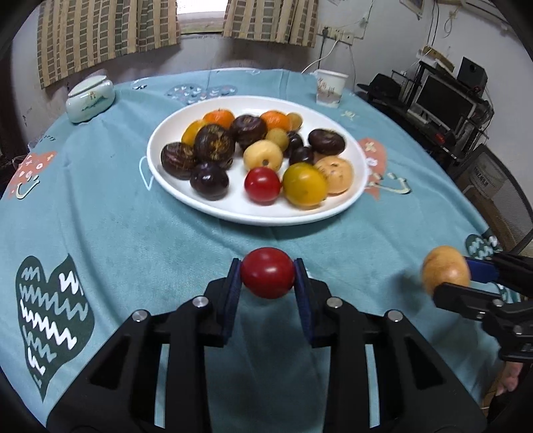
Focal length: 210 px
The side of the image the paper cup must move toward to reach the blue cloth seen at (106,245) is the left.
Vertical direction of the paper cup from the blue cloth seen at (106,245) in the frame: up
the depth move for the blue cloth seen at (106,245) to reach the paper cup, relative to the camera, is farther
Camera depth of the paper cup relative to the red fruit seen at (267,269): farther.
In this photo, the way the blue cloth seen at (106,245) must go, left or right, to reach the white plate seen at (236,206) is right.
The side of the image the red fruit seen at (267,269) must move toward to reach the blue cloth seen at (106,245) is the left.
Relative to the white plate seen at (236,206), the red fruit seen at (267,269) in camera depth is closer.
